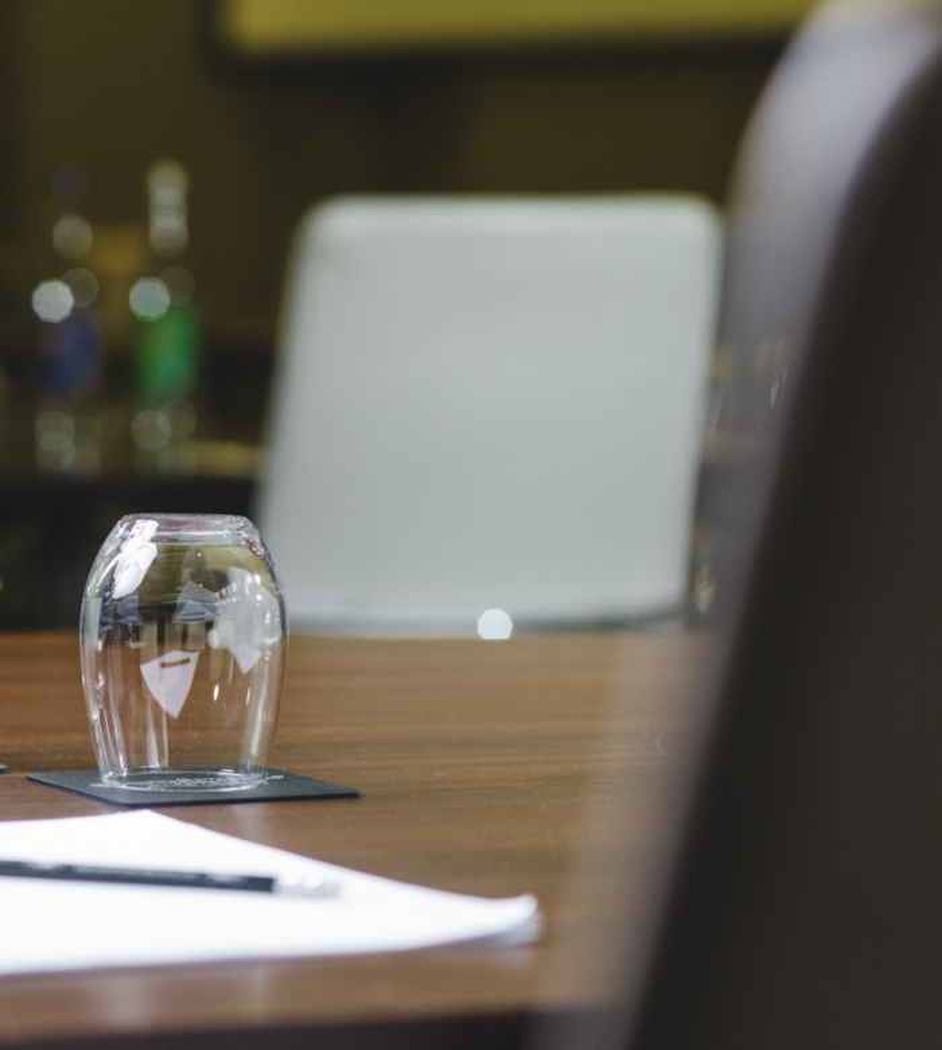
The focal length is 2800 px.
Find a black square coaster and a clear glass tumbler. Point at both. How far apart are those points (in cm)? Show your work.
Black square coaster: pixel (141, 798), depth ≈ 99.1 cm
Clear glass tumbler: pixel (183, 652), depth ≈ 101.5 cm
Difference across the image ≈ 5.2 cm
Depth difference = 101.5 − 99.1 = 2.4 cm
Straight-line distance = √(difference across the image² + depth difference²) = √(5.2² + 2.4²) = 5.7 cm
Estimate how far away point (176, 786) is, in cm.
101.8
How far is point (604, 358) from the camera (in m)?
2.447
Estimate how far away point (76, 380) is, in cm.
303.4
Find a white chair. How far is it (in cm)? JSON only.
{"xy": [491, 409], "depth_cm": 245.8}
